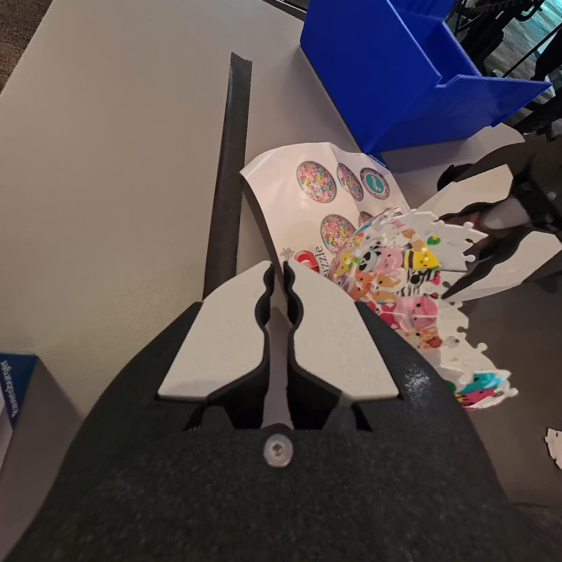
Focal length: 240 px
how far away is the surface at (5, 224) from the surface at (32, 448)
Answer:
13.5 centimeters.
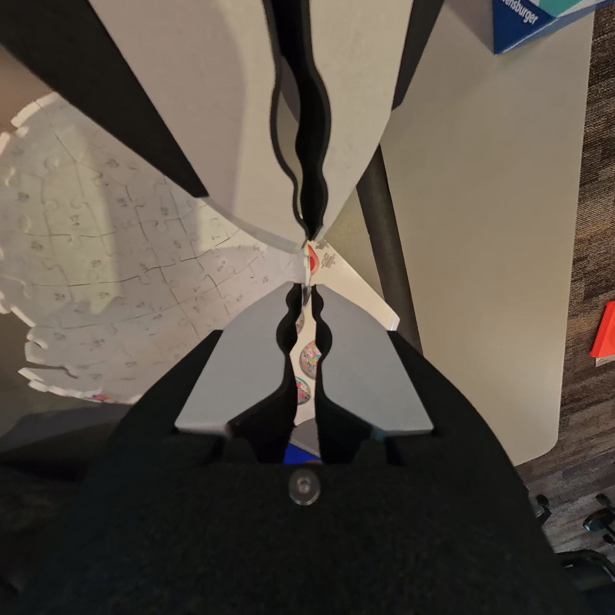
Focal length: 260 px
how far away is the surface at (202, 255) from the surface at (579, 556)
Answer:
225.9 centimeters.
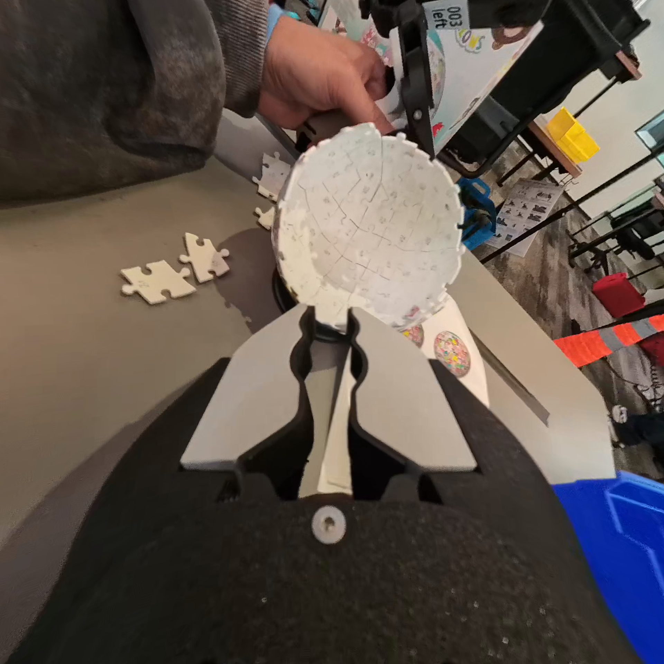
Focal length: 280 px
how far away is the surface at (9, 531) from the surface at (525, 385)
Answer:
43.7 centimeters.
